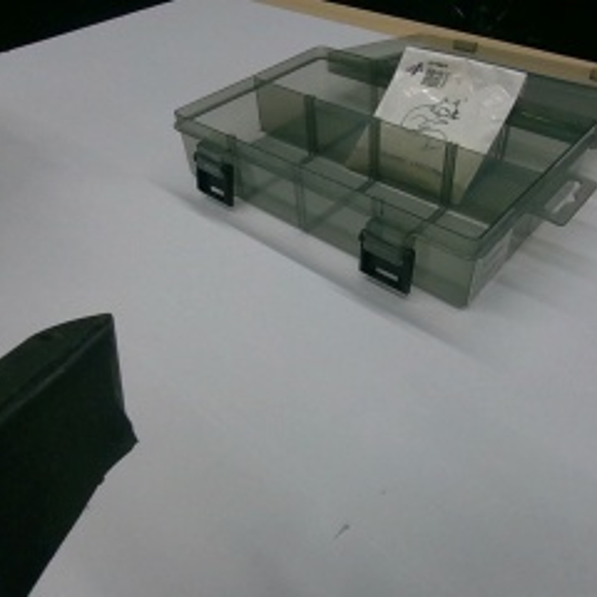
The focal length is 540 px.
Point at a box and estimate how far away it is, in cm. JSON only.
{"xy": [274, 130], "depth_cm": 35.5}
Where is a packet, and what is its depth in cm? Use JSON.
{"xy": [446, 103], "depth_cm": 31.6}
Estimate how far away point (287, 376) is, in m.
0.222
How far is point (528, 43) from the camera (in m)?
2.011
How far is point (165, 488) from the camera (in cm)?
18.8
